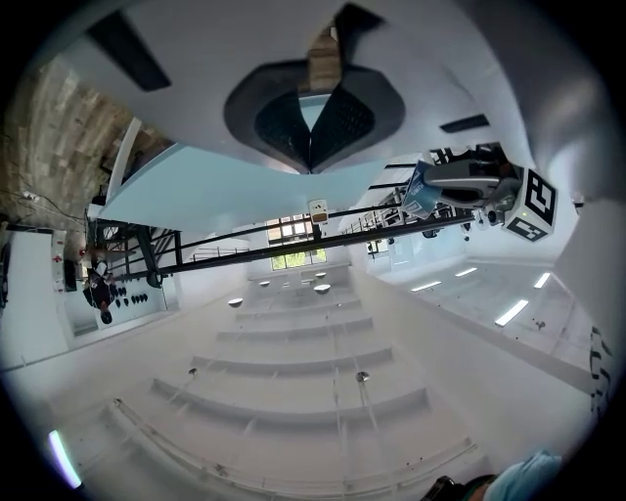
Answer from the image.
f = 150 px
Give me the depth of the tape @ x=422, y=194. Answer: It's about 0.19 m away.
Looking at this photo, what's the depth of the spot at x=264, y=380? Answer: It's roughly 2.80 m from the lens.
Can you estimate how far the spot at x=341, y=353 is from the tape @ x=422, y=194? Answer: Around 4.25 m, point to point.
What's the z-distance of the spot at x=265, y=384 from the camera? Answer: Around 2.66 m.
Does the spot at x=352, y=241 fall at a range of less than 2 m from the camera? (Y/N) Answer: Y.
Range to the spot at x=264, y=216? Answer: I'd say 0.94 m.
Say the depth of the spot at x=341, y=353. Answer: Somewhere near 3.35 m.
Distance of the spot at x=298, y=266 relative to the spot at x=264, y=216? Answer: My estimate is 6.16 m.
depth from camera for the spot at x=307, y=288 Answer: 6.78 m or so.
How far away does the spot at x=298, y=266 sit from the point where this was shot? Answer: 7.01 m from the camera.
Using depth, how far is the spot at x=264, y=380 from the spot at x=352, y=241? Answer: About 3.92 m.
